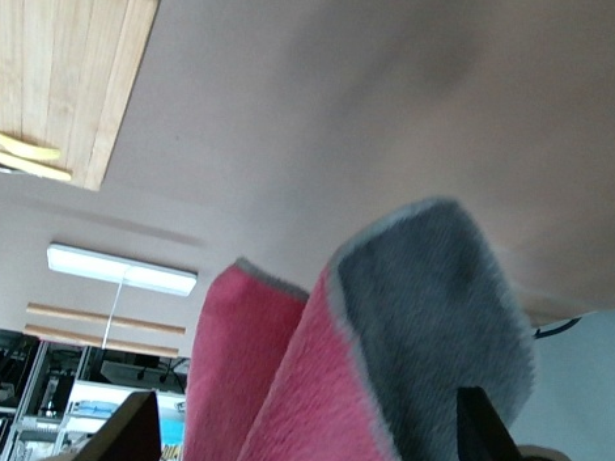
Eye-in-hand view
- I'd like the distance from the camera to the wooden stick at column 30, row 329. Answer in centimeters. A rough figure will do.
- 85 centimeters
